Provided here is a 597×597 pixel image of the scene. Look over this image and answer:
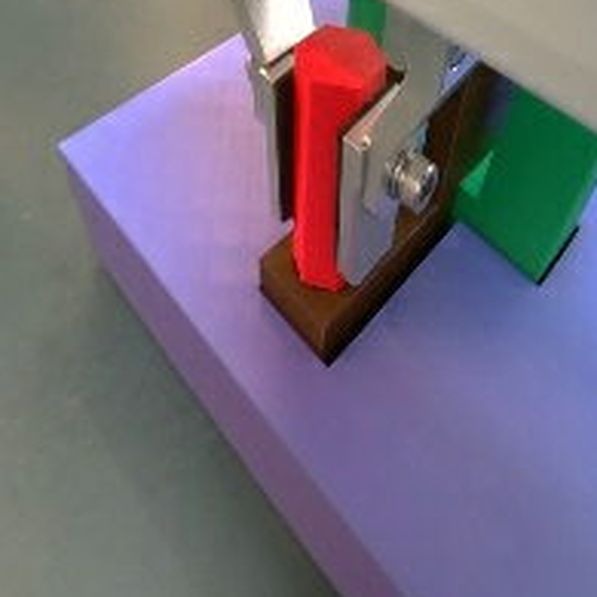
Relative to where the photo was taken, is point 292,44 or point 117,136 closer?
point 292,44

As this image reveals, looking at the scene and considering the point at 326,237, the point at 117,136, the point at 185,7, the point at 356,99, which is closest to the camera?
the point at 356,99

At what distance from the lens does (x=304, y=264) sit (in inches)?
6.00

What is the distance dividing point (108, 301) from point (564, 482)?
19.5 centimetres

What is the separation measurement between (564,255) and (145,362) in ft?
0.576

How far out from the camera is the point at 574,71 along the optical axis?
0.062 metres

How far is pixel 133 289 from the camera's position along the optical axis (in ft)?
0.673

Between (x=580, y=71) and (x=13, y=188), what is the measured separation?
0.907ft

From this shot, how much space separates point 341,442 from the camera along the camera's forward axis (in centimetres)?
14.0

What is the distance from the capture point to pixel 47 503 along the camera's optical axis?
0.182 meters

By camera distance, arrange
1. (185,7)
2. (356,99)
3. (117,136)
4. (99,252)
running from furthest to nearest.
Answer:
(185,7) → (99,252) → (117,136) → (356,99)

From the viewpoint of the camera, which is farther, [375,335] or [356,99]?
[375,335]

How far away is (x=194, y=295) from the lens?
16.4 cm

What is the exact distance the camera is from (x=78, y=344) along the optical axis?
0.216 meters

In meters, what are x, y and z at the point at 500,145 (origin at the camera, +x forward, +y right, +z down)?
(0.161, 0.068, -0.039)

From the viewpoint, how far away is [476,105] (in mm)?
155

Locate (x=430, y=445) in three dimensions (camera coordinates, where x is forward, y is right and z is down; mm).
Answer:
(141, 39, 33)

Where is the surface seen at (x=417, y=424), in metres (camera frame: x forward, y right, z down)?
(0.144, 0.036, 0.029)

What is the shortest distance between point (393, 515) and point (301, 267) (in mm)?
62

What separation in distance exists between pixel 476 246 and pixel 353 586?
0.334 feet

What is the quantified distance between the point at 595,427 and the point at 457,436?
4.5 cm

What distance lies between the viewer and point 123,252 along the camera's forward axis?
0.191 metres

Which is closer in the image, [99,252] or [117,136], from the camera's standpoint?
[117,136]
